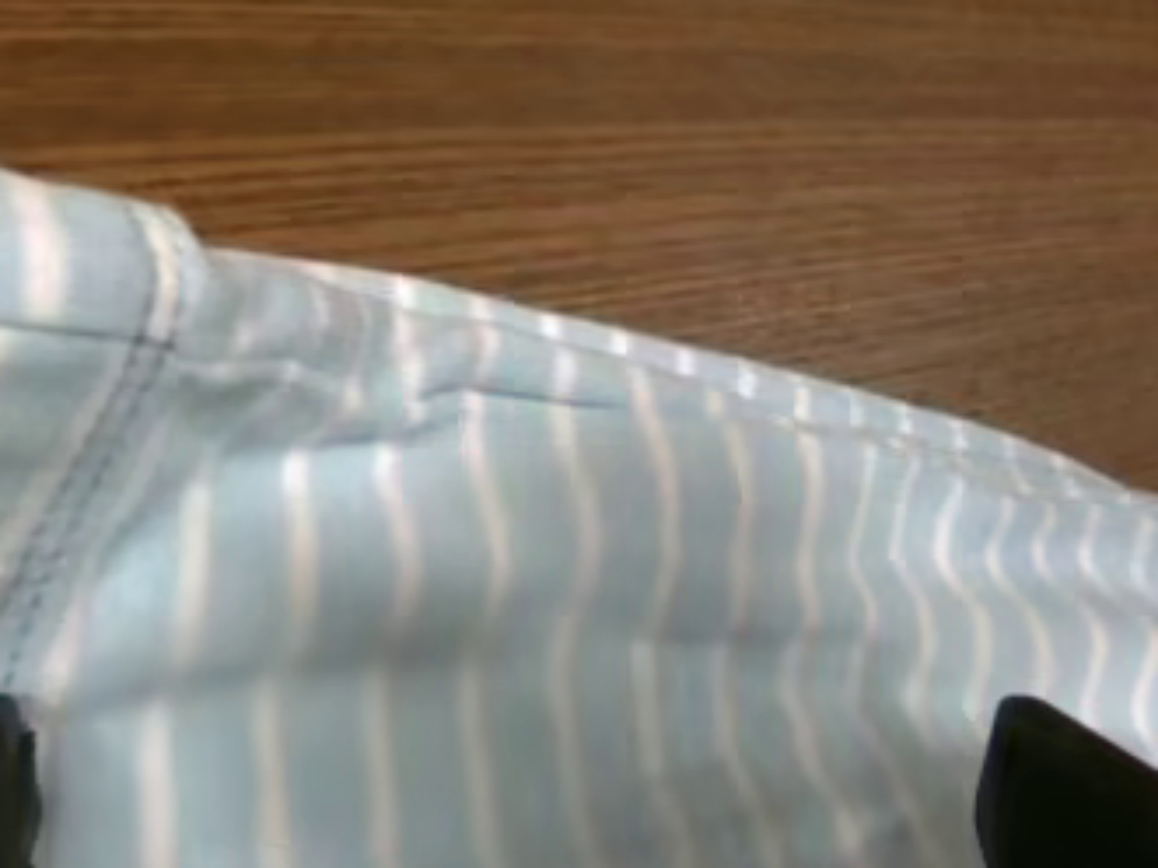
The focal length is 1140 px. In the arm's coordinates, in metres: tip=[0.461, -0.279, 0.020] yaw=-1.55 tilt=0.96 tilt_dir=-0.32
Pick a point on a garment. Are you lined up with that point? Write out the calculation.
Garment: pixel (509, 617)
Going straight down, the gripper lands at: (402, 774)
Offset right in the image ≈ 0.010 m
Offset up in the image ≈ 0.017 m
Image right, in the arm's axes = (cos(yaw), sin(yaw)) = (cos(-1.55), sin(-1.55)) = (0.021, -1.000)
Image up, in the arm's axes = (-sin(yaw), cos(yaw)) = (1.000, 0.021)
Move = offset right × image right + offset up × image up = 0.010 × (0.021, -1.000) + 0.017 × (1.000, 0.021) = (0.017, -0.010) m
New position = tip + move = (0.461, -0.279) + (0.017, -0.010) = (0.478, -0.289) m
Distance to move = √(0.017² + (-0.010)²) = 0.01972 m
Lined up (within 0.02 m)? 0.01972 < 0.02, so yes
